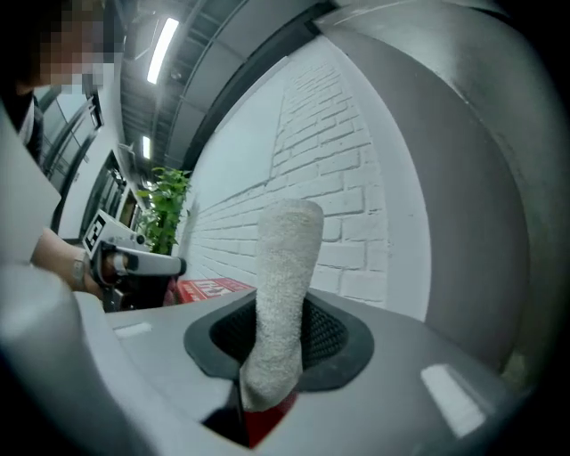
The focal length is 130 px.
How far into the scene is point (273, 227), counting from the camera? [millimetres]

88 mm.

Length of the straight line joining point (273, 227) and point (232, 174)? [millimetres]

882 mm.

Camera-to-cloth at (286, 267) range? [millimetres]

84 mm.

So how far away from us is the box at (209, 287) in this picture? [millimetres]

356 mm.

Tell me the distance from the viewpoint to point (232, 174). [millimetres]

833 mm.

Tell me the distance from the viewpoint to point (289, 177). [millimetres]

458 mm.

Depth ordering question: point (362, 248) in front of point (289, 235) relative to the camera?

No.

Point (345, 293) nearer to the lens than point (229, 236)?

Yes.

